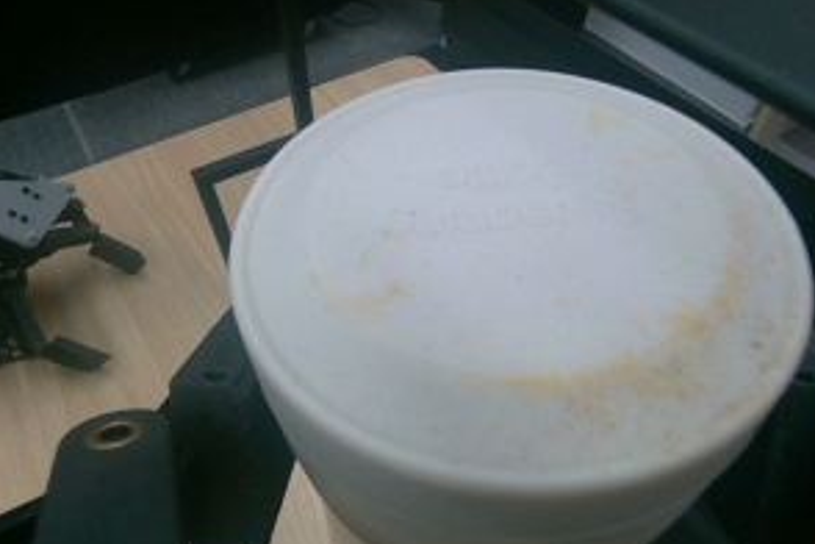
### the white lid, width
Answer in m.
About 0.061 m.

